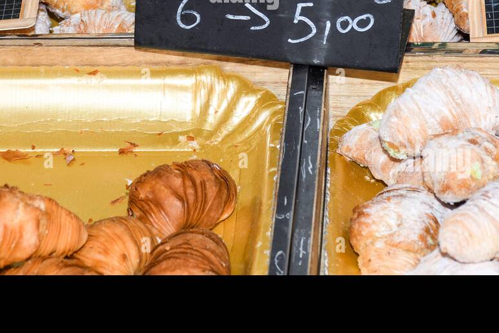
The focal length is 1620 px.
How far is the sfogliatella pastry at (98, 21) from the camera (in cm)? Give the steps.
Edges: (53, 27), (134, 27)
Physical span ≈ 5.0 cm
Apparent span = 134 − 53 = 81 px
Distance = focal length × physical span / apparent span = 1620 × 5.0 / 81 = 100.0 cm
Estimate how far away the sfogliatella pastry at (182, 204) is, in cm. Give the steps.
Edges: (127, 210), (236, 185)
Physical span ≈ 6.1 cm
Apparent span = √((236 − 127)² + (210 − 185)²) = 112 px
Distance = focal length × physical span / apparent span = 1620 × 6.1 / 112 = 88.2 cm
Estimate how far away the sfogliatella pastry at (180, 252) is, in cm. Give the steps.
Edges: (141, 272), (230, 272)
Physical span ≈ 4.6 cm
Apparent span = 230 − 141 = 89 px
Distance = focal length × physical span / apparent span = 1620 × 4.6 / 89 = 83.7 cm
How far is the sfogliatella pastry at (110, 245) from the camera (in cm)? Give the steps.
Edges: (73, 254), (150, 254)
Physical span ≈ 4.1 cm
Apparent span = 150 − 73 = 77 px
Distance = focal length × physical span / apparent span = 1620 × 4.1 / 77 = 86.3 cm
